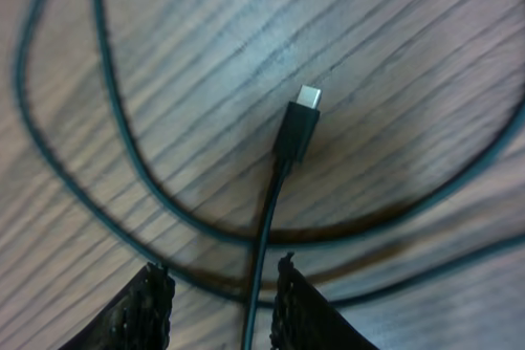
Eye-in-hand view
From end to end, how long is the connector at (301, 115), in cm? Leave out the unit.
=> 2.9
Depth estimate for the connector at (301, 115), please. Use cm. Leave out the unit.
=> 12.4
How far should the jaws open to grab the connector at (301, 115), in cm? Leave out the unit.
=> 1.2
